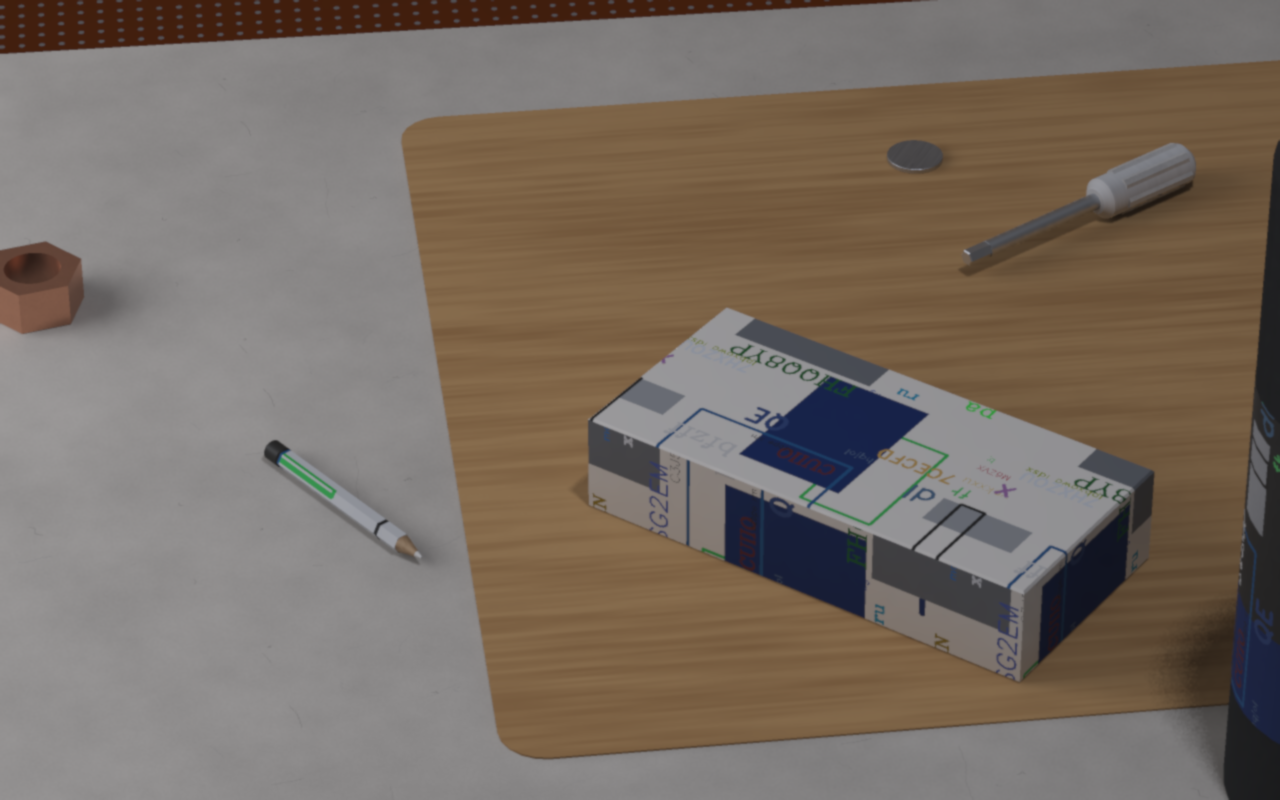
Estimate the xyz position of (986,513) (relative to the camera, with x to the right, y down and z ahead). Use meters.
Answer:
(0.115, 0.038, 1.660)

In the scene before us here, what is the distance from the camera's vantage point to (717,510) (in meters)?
1.691

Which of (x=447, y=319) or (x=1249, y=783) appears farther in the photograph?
(x=447, y=319)

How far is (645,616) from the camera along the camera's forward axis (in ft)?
5.499

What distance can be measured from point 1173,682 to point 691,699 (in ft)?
0.523

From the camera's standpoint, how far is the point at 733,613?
1.677 meters

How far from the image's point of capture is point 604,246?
73.41 inches

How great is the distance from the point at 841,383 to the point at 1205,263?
19.7 cm

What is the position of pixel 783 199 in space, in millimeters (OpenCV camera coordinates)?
(54, -76, 1891)

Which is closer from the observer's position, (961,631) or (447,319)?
(961,631)

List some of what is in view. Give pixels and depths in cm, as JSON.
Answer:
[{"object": "box", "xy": [872, 491], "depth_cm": 167.1}, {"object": "pencil", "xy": [340, 498], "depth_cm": 172.3}]

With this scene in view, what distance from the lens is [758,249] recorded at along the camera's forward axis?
6.111 feet

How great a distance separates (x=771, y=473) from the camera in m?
1.679

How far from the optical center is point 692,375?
1.728 metres

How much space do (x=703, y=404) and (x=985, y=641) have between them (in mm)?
139

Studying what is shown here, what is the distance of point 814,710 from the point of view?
163.4cm

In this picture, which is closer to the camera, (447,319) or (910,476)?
(910,476)

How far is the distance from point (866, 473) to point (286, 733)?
0.708 ft
